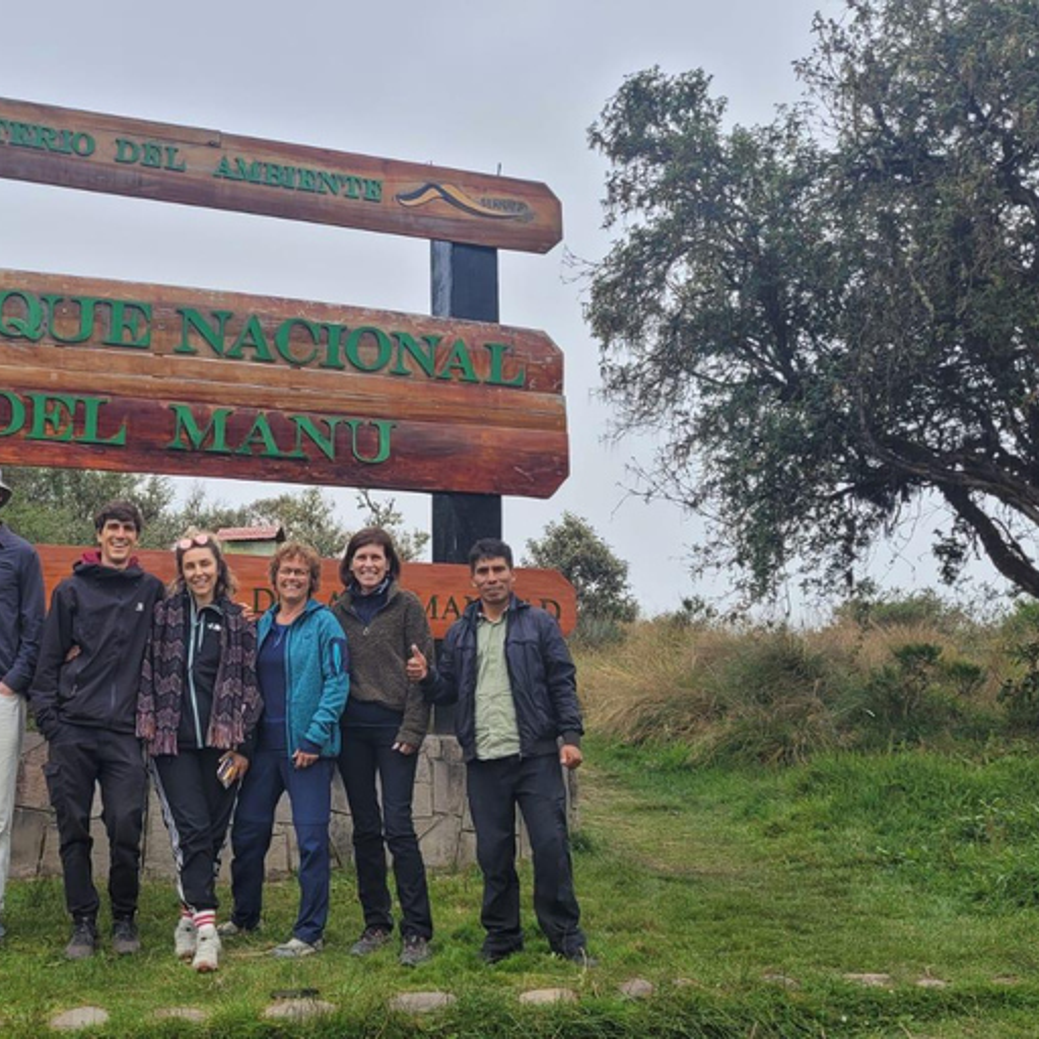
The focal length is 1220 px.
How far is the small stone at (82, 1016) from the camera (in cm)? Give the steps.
Opposite edges: (48, 1026), (108, 1013)
Actual size ~ 18.7 cm
Apparent size = sqrt((108 - 48)**2 + (1026 - 1013)**2) = 61 px
Distance from the camera = focal length * actual size / apparent size = 1220 * 18.7 / 61 = 374.0 cm
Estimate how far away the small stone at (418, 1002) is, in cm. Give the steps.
Opposite edges: (389, 1004), (455, 1000)
Actual size ~ 20.9 cm
Apparent size = sqrt((455 - 389)**2 + (1004 - 1000)**2) = 66 px
Distance from the camera = focal length * actual size / apparent size = 1220 * 20.9 / 66 = 386.3 cm
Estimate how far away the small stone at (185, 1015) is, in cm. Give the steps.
Opposite edges: (154, 1012), (209, 1016)
Actual size ~ 16.7 cm
Apparent size = sqrt((209 - 154)**2 + (1016 - 1012)**2) = 55 px
Distance from the camera = focal length * actual size / apparent size = 1220 * 16.7 / 55 = 370.4 cm
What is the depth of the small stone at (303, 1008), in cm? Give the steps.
Opposite edges: (264, 1010), (335, 1010)
Actual size ~ 21.6 cm
Apparent size = 335 - 264 = 71 px
Distance from the camera = focal length * actual size / apparent size = 1220 * 21.6 / 71 = 371.2 cm
